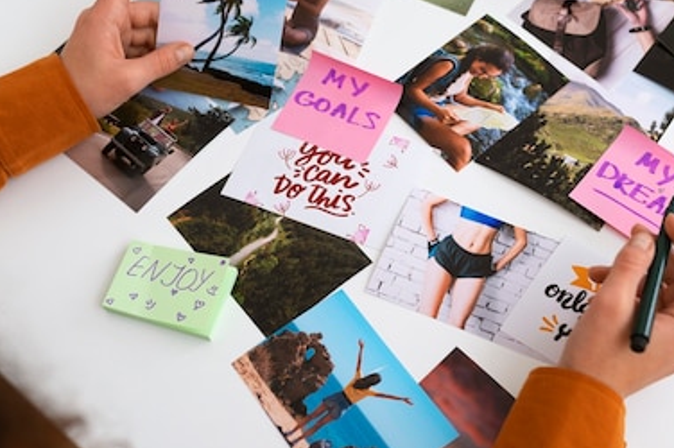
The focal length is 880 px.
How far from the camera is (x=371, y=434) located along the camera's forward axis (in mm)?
714

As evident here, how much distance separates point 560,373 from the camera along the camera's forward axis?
70 centimetres

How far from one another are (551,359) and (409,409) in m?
0.13

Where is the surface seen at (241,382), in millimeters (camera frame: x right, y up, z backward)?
(-80, -133, -741)

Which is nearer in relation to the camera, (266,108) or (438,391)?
(438,391)

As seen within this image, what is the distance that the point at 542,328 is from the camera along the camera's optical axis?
750mm

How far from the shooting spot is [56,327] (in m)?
0.77

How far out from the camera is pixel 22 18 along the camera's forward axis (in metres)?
0.93

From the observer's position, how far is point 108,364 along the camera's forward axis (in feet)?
2.46

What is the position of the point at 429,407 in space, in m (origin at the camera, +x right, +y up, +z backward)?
(0.08, -0.15, -0.72)

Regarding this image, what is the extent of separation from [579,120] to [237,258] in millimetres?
354

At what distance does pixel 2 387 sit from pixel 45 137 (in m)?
0.25

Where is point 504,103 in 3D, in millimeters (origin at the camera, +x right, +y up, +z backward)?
(165, 119, -853)

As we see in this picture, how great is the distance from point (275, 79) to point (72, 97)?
0.20 metres

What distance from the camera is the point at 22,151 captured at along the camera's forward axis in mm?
824

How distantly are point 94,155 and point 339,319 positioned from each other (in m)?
0.29

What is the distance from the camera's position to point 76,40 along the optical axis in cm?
86

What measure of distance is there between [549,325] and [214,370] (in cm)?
29

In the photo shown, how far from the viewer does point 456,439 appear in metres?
0.71
